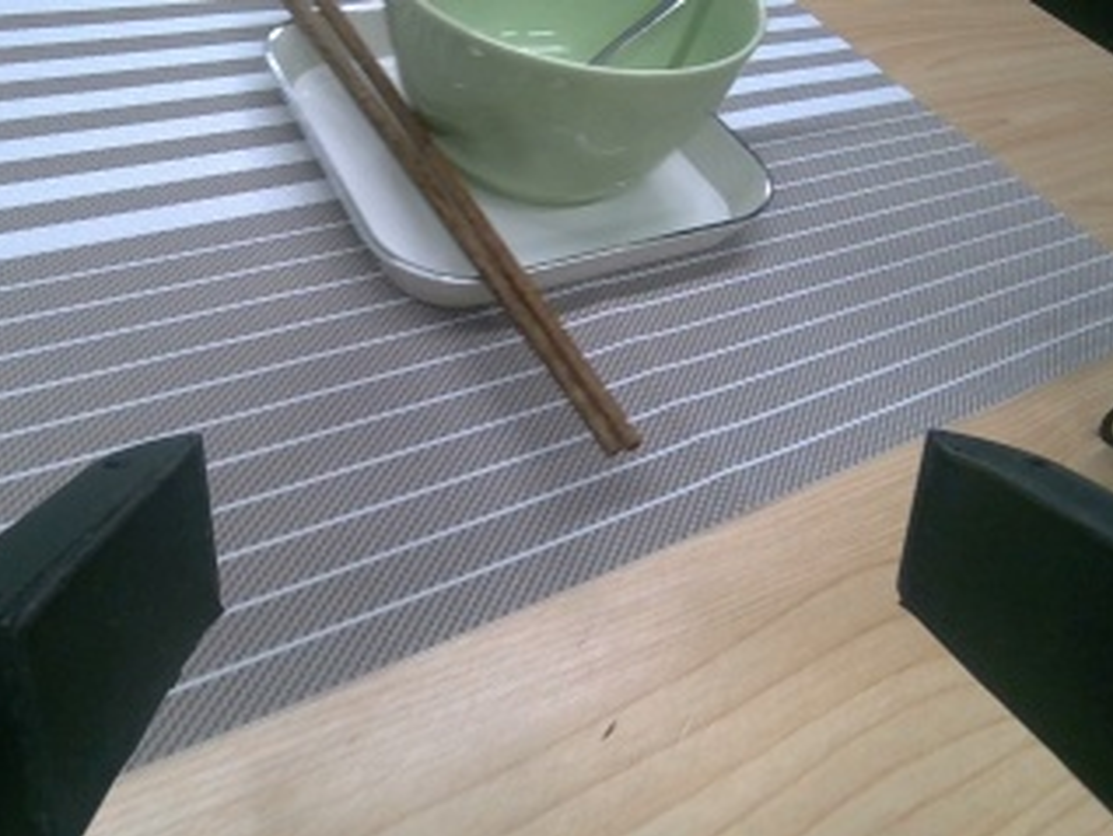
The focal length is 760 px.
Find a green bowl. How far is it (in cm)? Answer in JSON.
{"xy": [554, 127], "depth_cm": 21.9}
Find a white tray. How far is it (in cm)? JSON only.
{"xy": [705, 190], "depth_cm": 28.5}
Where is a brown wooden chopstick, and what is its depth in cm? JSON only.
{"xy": [495, 264], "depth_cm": 22.0}
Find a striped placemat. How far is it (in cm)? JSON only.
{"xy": [61, 278], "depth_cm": 21.7}
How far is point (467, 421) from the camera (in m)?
0.210
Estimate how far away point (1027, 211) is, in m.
0.320
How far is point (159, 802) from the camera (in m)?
0.147
